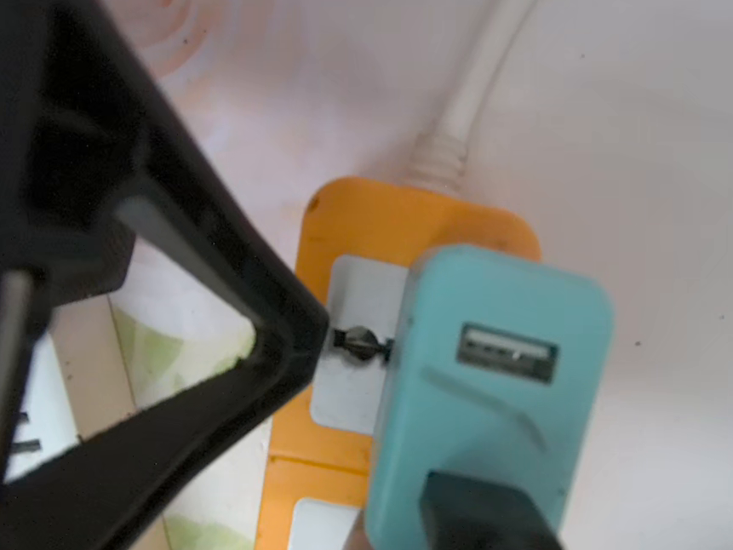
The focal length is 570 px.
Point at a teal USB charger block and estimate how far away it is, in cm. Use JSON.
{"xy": [499, 357], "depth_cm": 9.0}
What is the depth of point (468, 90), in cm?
14.1
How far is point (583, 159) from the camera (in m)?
0.142
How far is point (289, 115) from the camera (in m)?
0.144
